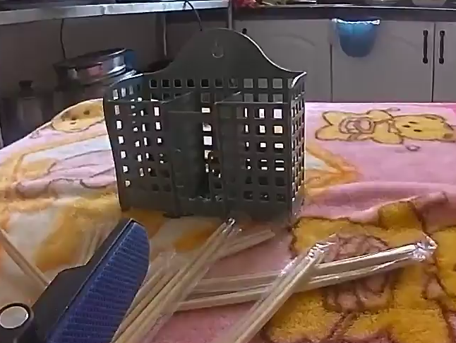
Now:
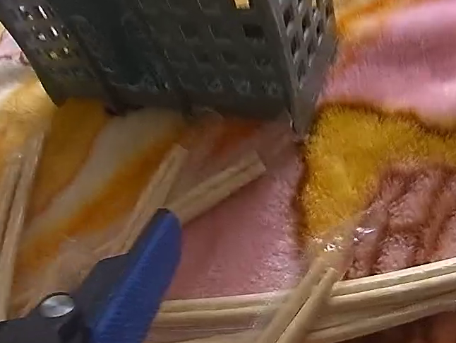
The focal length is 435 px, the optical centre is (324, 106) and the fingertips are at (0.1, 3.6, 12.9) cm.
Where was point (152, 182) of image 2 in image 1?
[213, 234]
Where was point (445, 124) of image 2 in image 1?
[363, 221]
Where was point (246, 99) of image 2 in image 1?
[266, 204]
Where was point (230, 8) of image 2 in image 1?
[272, 153]
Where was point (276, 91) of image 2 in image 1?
[284, 200]
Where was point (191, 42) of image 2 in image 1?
[245, 170]
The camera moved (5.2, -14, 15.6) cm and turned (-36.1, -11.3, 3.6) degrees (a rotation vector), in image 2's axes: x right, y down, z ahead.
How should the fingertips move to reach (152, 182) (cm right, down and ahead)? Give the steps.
In image 1: (213, 234)
Lens distortion: significant, but it mostly cancels in the depth
Without the rotation = (213, 234) rotated by (36.1, 11.3, -3.6) degrees = (302, -46)
Disparity in y = -46 - 182 = -228 px
Pixels from centre = -46 - 106 = -152 px
Depth = (focal length · move down - pixels from centre · move ahead) / disparity = (435 · (-14) - (-152) · 15.6) / (-228) = (-6090 - (-2371.2)) / (-228) = -3718.8 / (-228) = 16.3 cm
Right of the camera ≈ -6.9 cm
Down from the camera ≈ 3.1 cm
Offset = (right, down, depth) - fingertips = (-6.9, 3.1, 16.3) - (0.1, 3.6, 12.9) = (-7.0, -0.5, 3.4) cm
Between the fingers? no
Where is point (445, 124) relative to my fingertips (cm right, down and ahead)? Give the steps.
In image 1: (363, 221)
Lens distortion: small
Without the rotation = (363, 221) rotated by (36.1, 11.3, -3.6) degrees = (457, -72)
Disparity in y = -72 - 124 = -196 px
Pixels from centre = -72 - 106 = -178 px
Depth = (focal length · move down - pixels from centre · move ahead) / disparity = (435 · (-14) - (-178) · 15.6) / (-196) = (-6090 - (-2776.8)) / (-196) = -3313.2 / (-196) = 16.9 cm
Right of the camera = (x - centre x) · depth / focal length = (445 - 324) · 16.9 / 435 = 4.7 cm
Down from the camera = (y - centre y) · depth / focal length = (124 - 106) · 16.9 / 435 = 0.7 cm
Offset = (right, down, depth) - fingertips = (4.7, 0.7, 16.9) - (0.1, 3.6, 12.9) = (4.6, -2.9, 4.0) cm
Between the fingers? no
